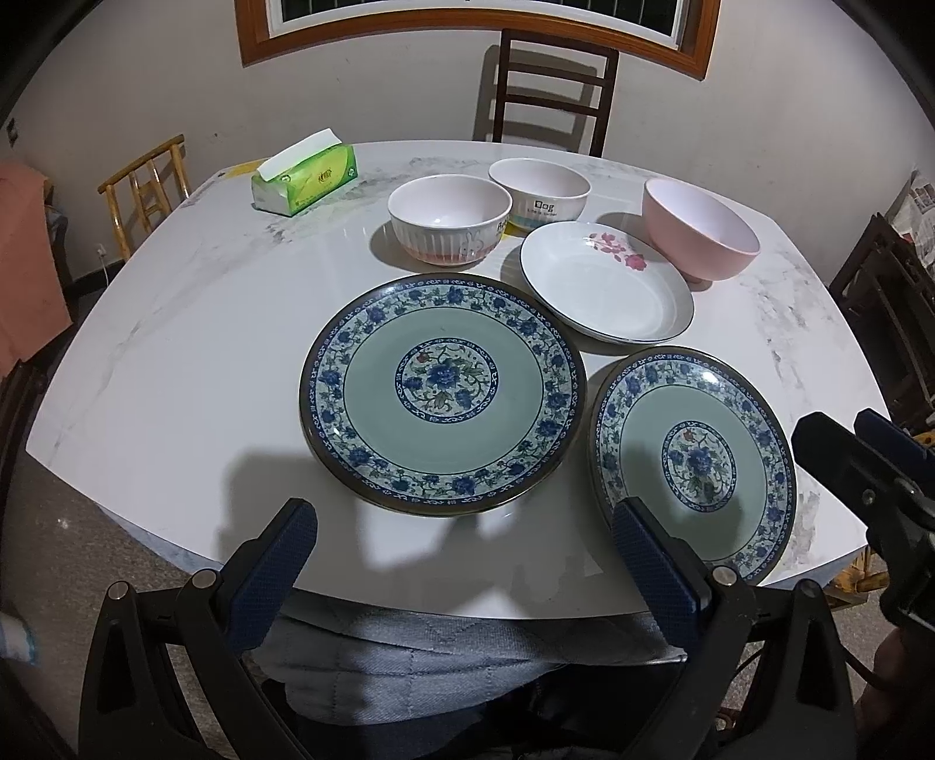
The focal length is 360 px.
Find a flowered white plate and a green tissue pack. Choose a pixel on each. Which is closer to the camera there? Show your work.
Flowered white plate: pixel (443, 391), depth: about 25.0 cm
Green tissue pack: pixel (313, 167), depth: about 37.8 cm
Compare the depths: 25.0 < 37.8
Closer to the camera: flowered white plate
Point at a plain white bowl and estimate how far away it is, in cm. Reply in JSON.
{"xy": [430, 230], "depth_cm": 26.9}
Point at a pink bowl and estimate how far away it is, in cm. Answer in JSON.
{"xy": [709, 244], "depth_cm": 26.4}
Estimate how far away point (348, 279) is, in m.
0.322
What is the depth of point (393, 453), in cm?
22.4
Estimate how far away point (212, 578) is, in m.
0.061
